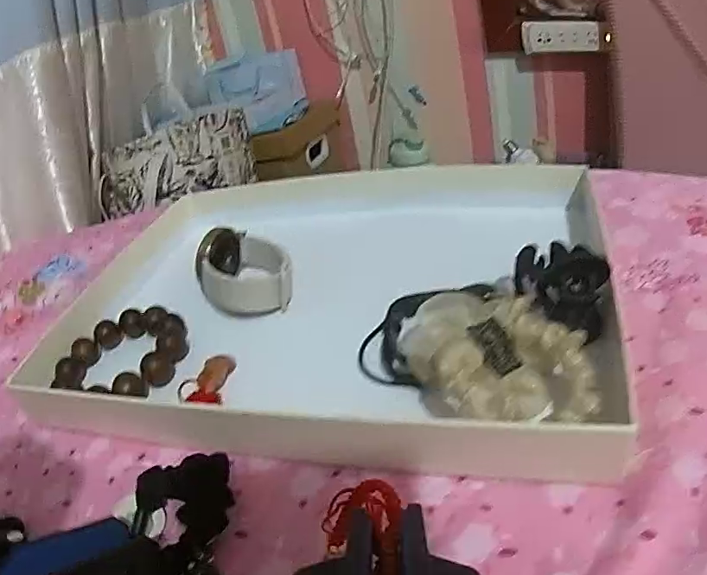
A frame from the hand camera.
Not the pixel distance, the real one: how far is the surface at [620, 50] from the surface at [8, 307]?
approximately 36.8 in
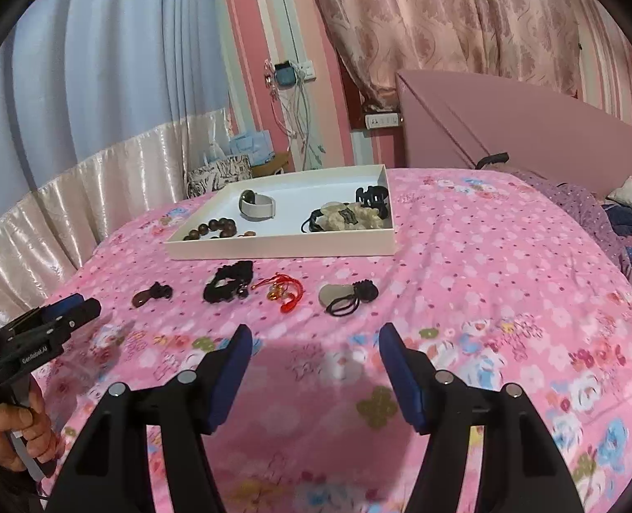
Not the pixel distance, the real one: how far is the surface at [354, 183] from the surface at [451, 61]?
approximately 36.1 in
